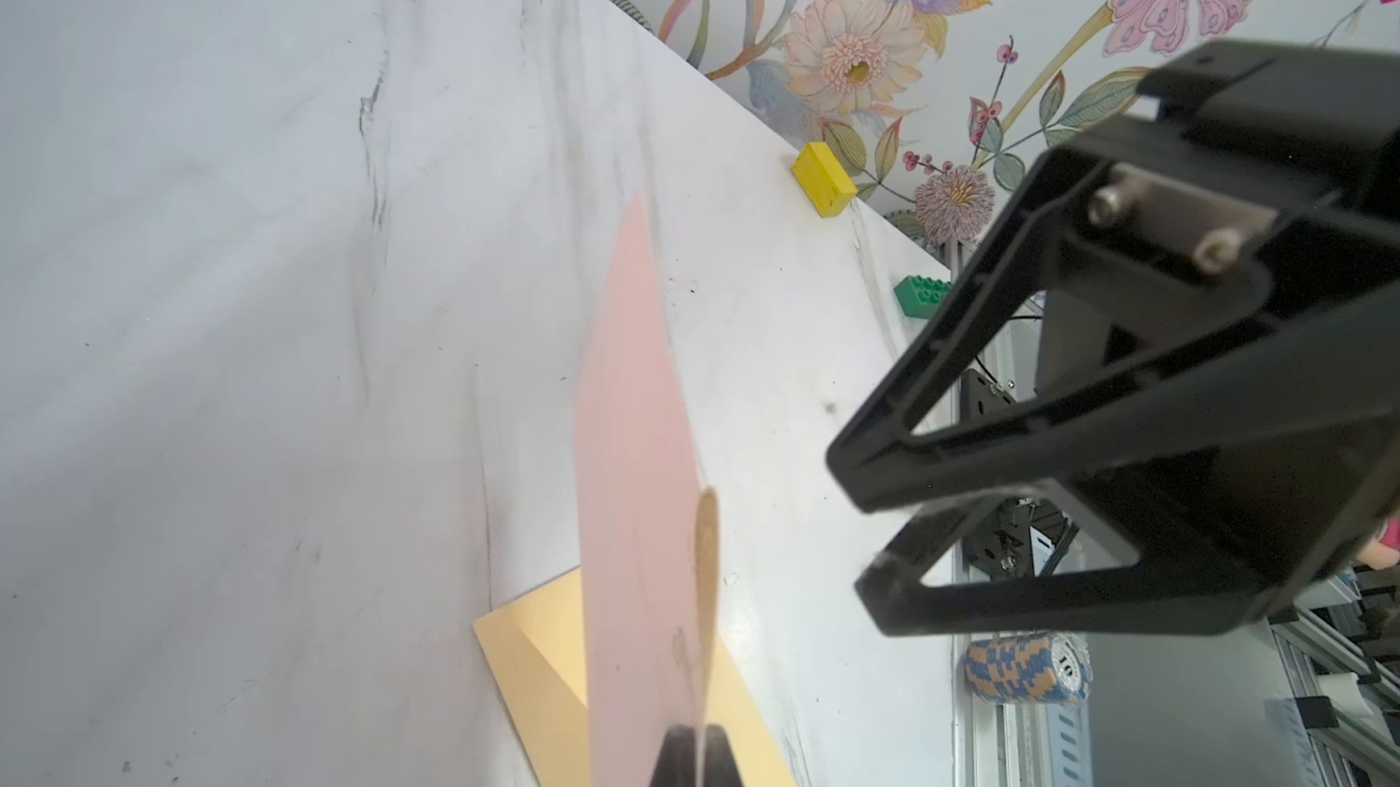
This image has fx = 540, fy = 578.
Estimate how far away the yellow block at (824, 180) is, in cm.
50.2
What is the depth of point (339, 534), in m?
0.232
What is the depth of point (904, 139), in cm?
59.7
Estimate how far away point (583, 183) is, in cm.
39.4
